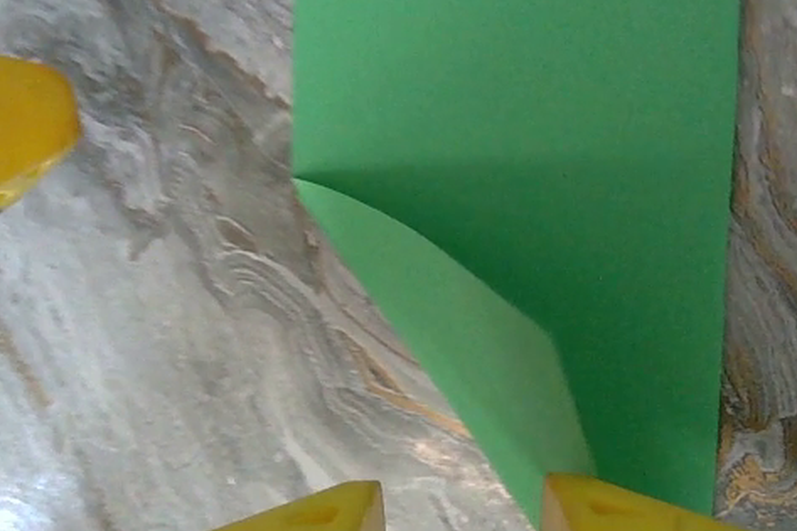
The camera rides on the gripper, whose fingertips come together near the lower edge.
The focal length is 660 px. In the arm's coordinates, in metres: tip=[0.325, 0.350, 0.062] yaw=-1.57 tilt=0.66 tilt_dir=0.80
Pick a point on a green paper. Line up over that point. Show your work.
Green paper: pixel (516, 22)
Going straight down, the gripper lands at: (564, 438)
Gap right in the picture ≈ -0.007 m
Gap up in the picture ≈ 0.082 m
Picture right, in the arm's axes = (cos(yaw), sin(yaw)) = (cos(-1.57), sin(-1.57)) = (0.001, -1.000)
Picture up, in the arm's axes = (-sin(yaw), cos(yaw)) = (1.000, 0.001)
Move = gap right × picture right + gap up × picture up = -0.007 × (0.001, -1.000) + 0.082 × (1.000, 0.001) = (0.082, 0.007) m
Target = tip + move = (0.325, 0.350) + (0.082, 0.007) = (0.407, 0.357) m
Distance to move = √(0.082² + 0.007²) = 0.082 m
Lined up already (within 0.02 m)? 0.082 ≥ 0.02, so no
